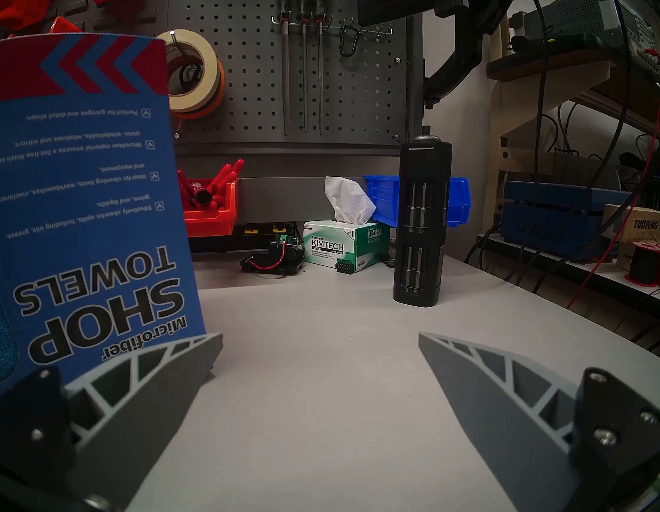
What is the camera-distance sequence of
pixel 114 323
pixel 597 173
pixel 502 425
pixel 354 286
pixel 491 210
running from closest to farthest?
pixel 502 425 → pixel 114 323 → pixel 354 286 → pixel 597 173 → pixel 491 210

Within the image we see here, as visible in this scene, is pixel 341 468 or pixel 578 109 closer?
pixel 341 468

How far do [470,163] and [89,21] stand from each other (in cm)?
92.7

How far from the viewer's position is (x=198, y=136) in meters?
0.497

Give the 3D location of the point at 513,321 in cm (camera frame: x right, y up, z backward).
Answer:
(21.2, -7.5, -31.6)

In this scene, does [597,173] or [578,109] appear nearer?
[597,173]

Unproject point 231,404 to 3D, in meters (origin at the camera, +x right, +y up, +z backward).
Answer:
(-0.071, -0.108, -0.198)

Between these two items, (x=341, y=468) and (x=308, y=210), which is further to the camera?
(x=308, y=210)

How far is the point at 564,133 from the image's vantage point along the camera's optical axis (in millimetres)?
779

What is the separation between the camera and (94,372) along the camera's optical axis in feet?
0.204

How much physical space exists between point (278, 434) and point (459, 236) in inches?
30.61

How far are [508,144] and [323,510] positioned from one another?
0.868 m

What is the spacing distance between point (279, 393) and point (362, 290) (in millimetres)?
227

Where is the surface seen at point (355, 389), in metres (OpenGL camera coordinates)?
(0.020, -0.102, -0.216)

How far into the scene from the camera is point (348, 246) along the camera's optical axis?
485 millimetres

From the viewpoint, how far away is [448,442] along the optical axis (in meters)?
0.166

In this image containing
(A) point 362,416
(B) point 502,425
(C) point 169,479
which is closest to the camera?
(B) point 502,425

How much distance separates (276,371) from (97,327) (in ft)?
0.450

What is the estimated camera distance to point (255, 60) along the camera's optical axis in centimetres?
48.5

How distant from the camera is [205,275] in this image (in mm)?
476

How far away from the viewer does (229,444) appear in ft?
0.536

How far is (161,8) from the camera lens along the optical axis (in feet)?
1.379

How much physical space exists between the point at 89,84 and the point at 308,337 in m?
0.263
